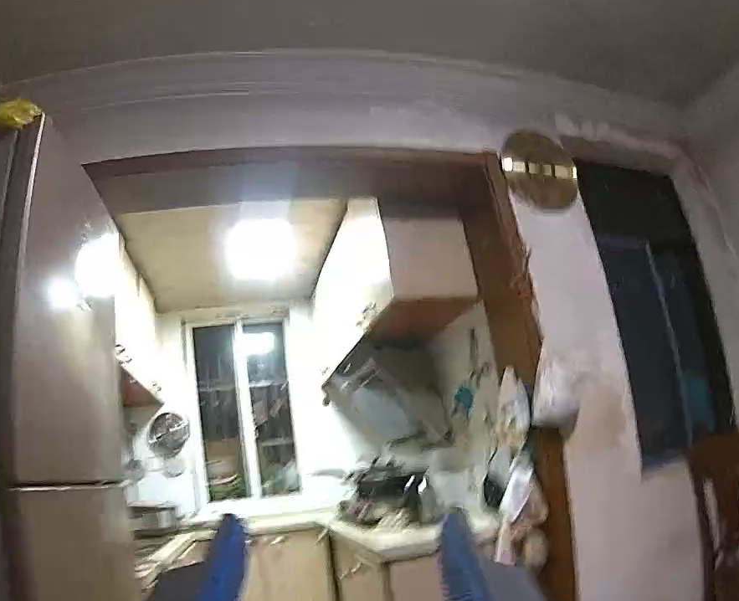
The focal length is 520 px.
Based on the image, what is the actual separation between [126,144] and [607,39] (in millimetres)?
1907

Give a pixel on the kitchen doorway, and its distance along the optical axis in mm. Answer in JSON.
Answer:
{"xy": [292, 353], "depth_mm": 3817}

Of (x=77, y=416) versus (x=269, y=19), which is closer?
(x=77, y=416)

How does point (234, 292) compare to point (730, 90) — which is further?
point (234, 292)

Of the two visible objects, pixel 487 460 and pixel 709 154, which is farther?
pixel 709 154

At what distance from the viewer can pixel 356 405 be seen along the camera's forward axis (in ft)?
10.132

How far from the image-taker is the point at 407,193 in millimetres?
2021

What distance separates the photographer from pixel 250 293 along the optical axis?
11.779ft

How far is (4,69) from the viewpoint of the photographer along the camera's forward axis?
4.620 ft

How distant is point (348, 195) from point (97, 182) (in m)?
0.932

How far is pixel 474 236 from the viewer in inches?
79.35

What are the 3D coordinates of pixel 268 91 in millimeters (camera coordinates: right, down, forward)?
(-358, -784, 1776)

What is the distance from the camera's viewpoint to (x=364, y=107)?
6.049 ft

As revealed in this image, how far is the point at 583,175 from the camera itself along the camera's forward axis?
2.155 metres

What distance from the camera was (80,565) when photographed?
75.4 cm

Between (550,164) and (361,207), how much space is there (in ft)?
2.753

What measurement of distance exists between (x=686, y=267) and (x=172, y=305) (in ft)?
10.708

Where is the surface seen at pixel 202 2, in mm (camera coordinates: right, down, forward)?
(-527, -1022, 1451)
